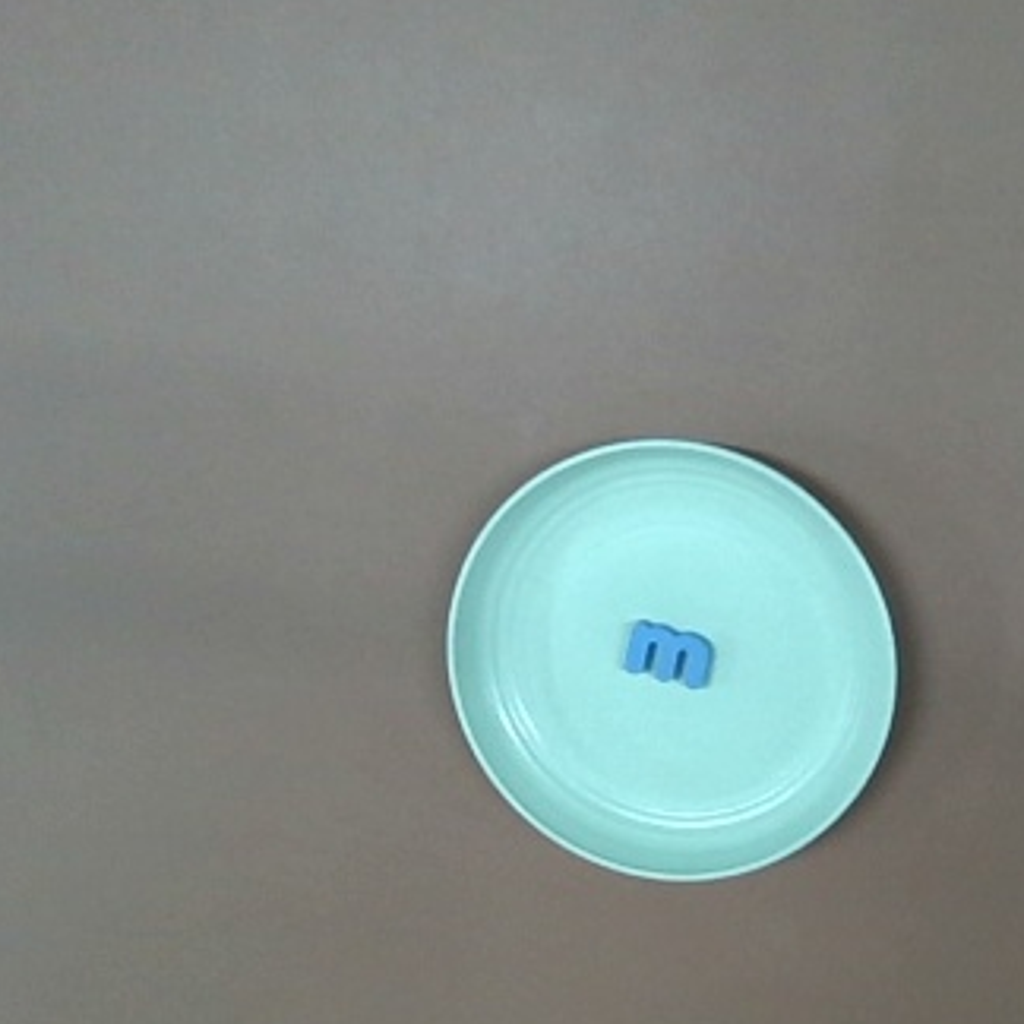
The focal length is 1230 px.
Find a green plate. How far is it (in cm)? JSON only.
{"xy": [671, 630], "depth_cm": 54.8}
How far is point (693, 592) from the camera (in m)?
0.54
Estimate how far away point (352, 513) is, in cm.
56.9
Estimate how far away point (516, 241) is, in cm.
52.2
